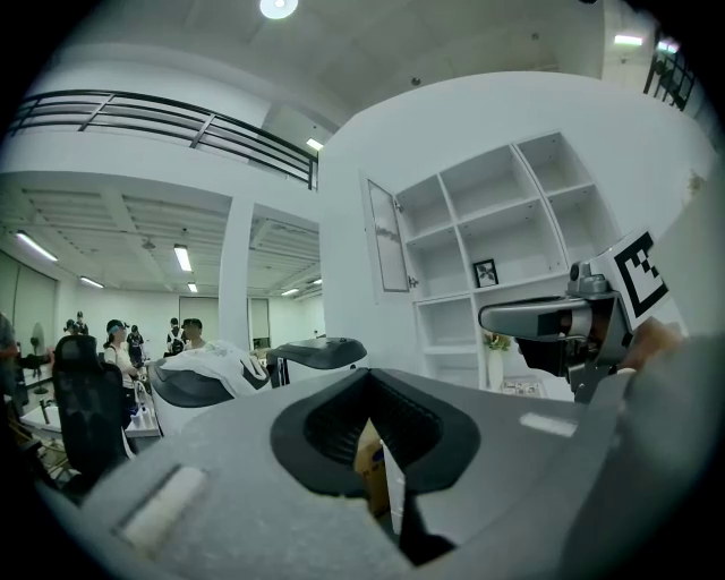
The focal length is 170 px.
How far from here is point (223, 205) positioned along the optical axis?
1.261m

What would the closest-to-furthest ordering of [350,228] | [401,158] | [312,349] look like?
[312,349], [401,158], [350,228]

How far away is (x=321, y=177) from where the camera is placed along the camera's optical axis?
2.003m

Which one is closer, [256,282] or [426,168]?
[426,168]

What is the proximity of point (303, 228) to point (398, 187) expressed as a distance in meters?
1.275

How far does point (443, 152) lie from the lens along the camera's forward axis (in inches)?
37.69

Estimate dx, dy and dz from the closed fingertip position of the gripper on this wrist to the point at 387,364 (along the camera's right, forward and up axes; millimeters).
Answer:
(173, 1084, -522)

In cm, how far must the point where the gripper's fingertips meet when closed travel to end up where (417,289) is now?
80.6

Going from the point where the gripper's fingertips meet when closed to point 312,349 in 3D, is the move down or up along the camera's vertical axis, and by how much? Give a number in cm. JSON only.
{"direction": "down", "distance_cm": 30.5}

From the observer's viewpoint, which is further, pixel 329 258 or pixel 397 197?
pixel 329 258

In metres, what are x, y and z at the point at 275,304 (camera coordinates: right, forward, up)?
(-3.174, 5.769, -0.633)

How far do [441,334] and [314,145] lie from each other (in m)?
5.063

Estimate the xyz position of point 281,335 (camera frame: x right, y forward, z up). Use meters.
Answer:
(-2.922, 5.621, -1.756)

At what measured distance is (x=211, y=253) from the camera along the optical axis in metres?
2.424

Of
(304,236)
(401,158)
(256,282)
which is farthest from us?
(256,282)

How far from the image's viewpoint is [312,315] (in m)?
6.170

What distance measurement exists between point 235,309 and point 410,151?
188.2 centimetres

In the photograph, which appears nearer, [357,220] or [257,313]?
[357,220]

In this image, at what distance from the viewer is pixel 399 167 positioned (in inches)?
47.46

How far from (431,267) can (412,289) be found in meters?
0.283

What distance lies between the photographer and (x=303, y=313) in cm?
639.4

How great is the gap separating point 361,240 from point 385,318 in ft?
2.259

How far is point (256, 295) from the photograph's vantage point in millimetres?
5288

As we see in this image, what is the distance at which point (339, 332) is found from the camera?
1.576 meters

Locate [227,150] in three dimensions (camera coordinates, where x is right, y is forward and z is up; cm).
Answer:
(-152.7, 129.0, 153.5)

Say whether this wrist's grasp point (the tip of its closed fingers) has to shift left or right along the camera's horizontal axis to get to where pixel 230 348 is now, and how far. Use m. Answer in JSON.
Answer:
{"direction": "left", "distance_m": 0.620}

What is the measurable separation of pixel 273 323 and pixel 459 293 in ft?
20.135
